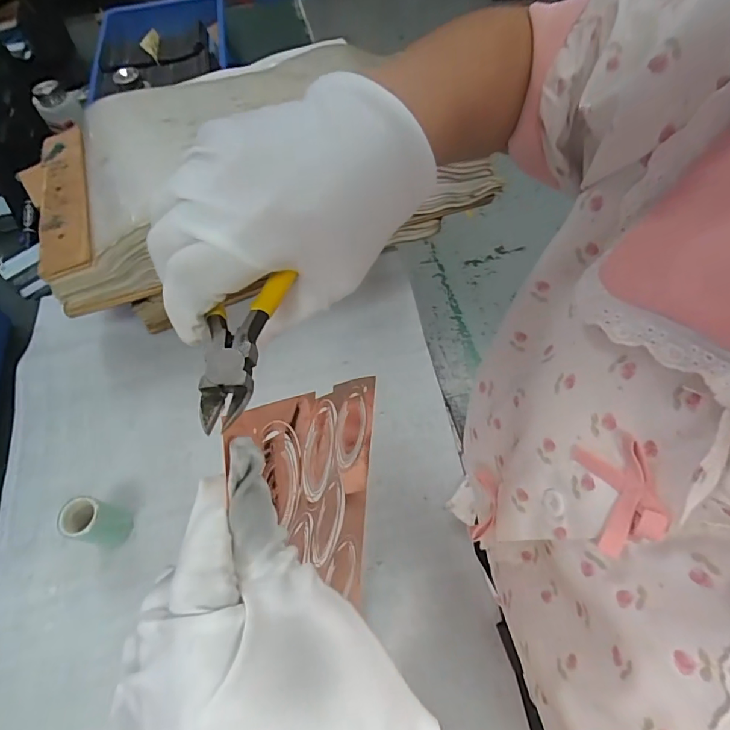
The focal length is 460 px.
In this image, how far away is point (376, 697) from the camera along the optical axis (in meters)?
0.137

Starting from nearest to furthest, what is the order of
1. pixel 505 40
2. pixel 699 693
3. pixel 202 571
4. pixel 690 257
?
pixel 202 571
pixel 699 693
pixel 690 257
pixel 505 40

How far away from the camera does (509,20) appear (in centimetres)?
26.4

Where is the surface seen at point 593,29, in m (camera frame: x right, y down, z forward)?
(0.117, -0.171, 0.235)

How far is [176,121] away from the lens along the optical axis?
0.569 meters

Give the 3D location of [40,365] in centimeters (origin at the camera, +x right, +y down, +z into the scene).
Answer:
(-40.0, 0.1, 56.6)

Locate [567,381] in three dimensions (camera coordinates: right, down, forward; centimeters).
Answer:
(10.1, 0.8, 22.9)

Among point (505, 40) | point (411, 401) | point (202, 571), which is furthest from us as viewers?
point (411, 401)

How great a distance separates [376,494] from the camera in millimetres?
482

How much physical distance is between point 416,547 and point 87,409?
40.2 centimetres

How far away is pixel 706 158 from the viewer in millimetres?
197

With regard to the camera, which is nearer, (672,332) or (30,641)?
(672,332)

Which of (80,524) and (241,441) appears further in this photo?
(80,524)

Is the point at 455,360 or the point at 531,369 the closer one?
the point at 531,369

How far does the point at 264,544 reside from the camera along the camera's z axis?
0.529 ft

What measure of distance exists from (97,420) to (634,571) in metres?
0.538

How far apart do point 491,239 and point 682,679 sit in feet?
5.099

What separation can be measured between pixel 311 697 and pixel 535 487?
154 mm

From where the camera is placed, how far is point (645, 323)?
19.6 centimetres

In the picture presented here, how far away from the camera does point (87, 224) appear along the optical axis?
0.503 metres

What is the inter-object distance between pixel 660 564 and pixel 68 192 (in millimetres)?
658

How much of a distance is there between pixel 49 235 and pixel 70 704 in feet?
1.524

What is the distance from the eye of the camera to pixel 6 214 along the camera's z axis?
705 millimetres
